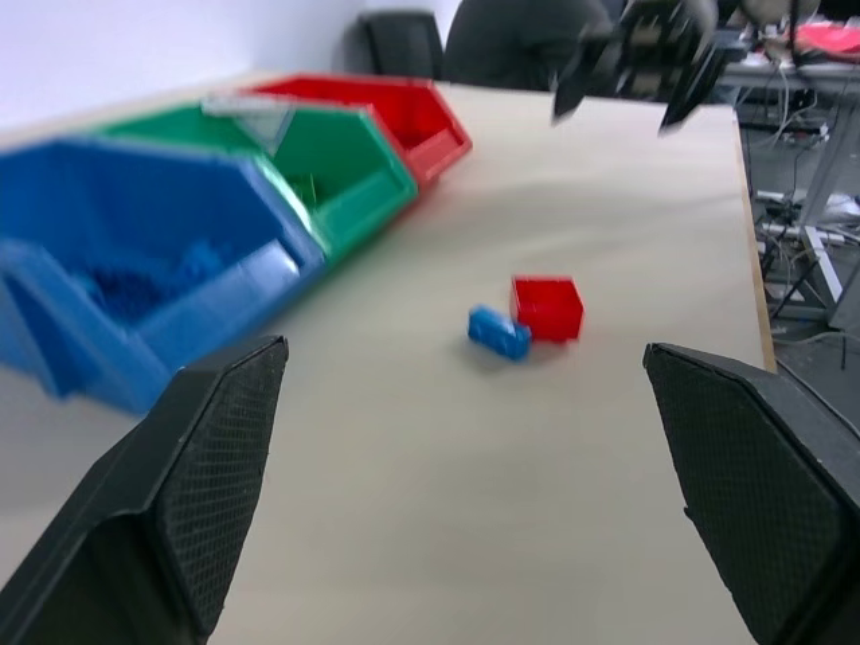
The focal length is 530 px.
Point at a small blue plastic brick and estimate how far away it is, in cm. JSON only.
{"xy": [493, 329], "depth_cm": 24.8}
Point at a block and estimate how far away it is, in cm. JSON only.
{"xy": [544, 301], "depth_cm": 26.5}
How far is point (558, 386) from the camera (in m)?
0.23
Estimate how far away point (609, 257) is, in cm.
33.4
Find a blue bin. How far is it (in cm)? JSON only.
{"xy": [144, 255], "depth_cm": 30.8}
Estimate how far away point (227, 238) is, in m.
0.28
